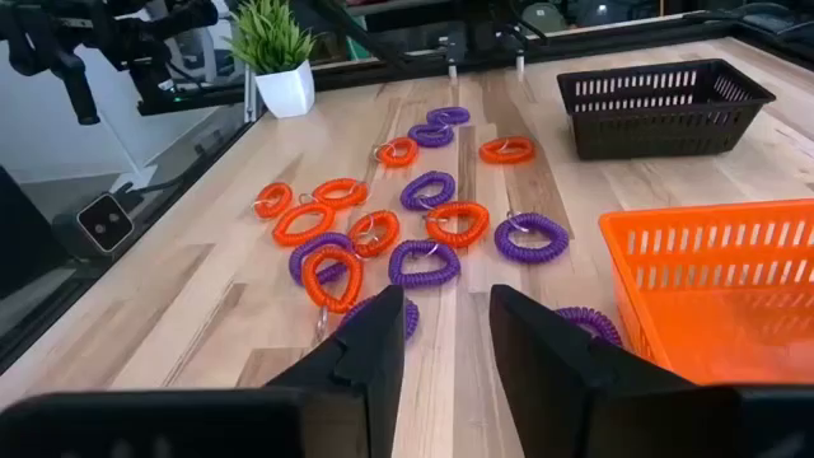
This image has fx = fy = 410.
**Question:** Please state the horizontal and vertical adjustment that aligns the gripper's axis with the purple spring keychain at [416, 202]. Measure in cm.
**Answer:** Left by 0.9 cm; down by 5.3 cm.

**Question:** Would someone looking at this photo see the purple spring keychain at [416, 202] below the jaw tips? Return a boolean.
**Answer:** False.

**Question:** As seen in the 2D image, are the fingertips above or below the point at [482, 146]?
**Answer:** Below.

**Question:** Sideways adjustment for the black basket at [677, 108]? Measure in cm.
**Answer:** Right by 20.7 cm.

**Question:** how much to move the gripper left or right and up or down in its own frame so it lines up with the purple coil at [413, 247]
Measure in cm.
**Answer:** Left by 1.1 cm; down by 6.9 cm.

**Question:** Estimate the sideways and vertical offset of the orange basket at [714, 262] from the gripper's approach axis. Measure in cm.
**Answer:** Right by 16.3 cm; down by 4.6 cm.

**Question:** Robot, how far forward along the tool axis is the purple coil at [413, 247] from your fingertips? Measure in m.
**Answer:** 0.198 m.

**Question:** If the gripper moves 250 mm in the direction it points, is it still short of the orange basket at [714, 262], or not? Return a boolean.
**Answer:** False

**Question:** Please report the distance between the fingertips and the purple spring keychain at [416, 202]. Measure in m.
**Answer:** 0.267 m.

